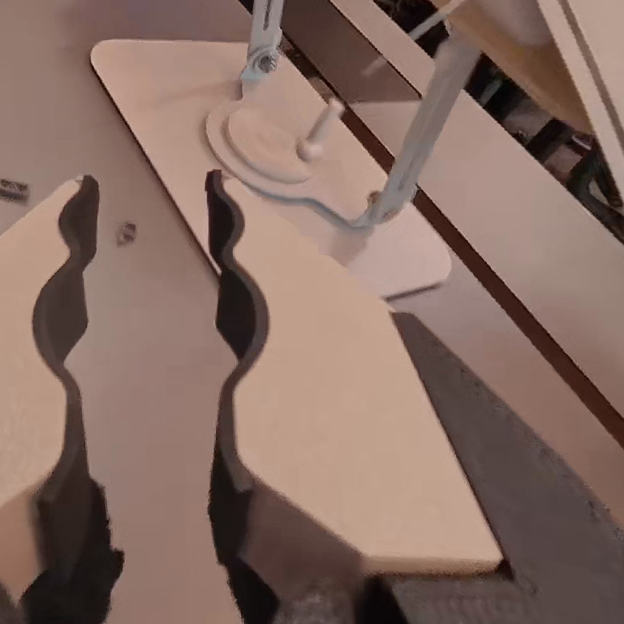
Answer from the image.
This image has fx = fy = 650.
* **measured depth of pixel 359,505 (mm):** 74
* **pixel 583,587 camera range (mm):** 72
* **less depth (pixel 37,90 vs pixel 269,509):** pixel 269,509
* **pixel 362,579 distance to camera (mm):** 69
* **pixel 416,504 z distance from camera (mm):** 75
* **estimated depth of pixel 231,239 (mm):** 114
